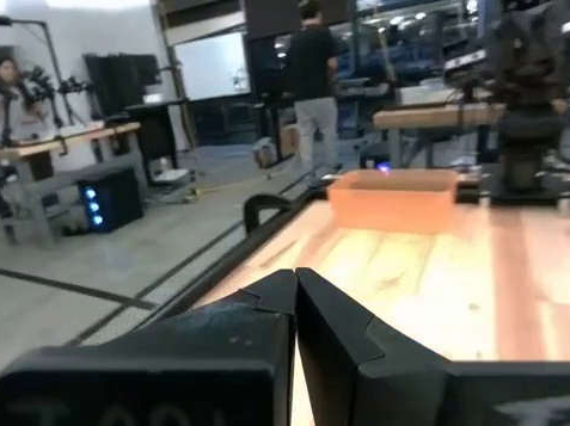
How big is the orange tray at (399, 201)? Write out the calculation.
Real span ~ 18.6 cm
Edge pixels: (329, 201), (454, 201)
Span in pixels = 454 - 329 = 125 px
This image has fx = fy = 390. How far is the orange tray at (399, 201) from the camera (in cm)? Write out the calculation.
Distance = focal length * real span / span in pixels = 390 * 18.6 / 125 = 58.0 cm
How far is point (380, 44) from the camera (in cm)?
413.5
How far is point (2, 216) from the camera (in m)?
3.404
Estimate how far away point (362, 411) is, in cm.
5.7
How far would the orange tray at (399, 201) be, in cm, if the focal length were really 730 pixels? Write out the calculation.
Distance = focal length * real span / span in pixels = 730 * 18.6 / 125 = 108.6 cm
